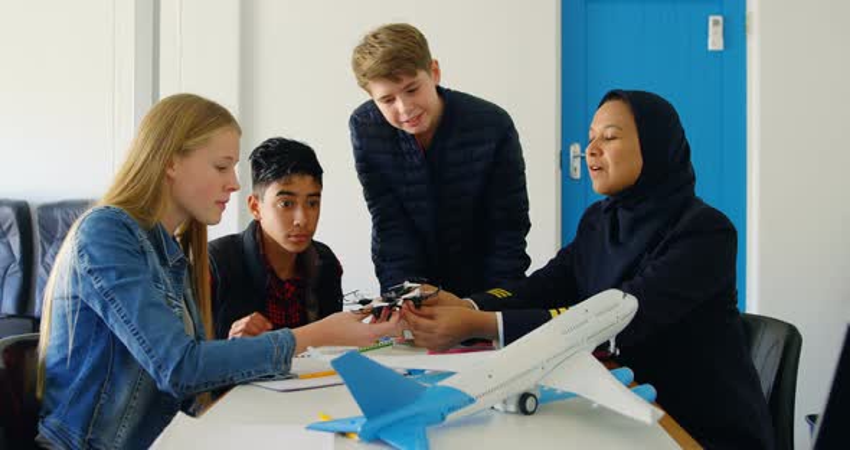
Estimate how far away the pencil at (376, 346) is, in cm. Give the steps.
Opposite edges: (357, 351), (394, 341)
Real size across the line of sight ≈ 9.5 cm
Size in the image = √((394 - 357)² + (351 - 341)²) = 38 px
Focal length ≈ 730 px
Depth = focal length · real size / size in the image = 730 · 9.5 / 38 = 182.5 cm
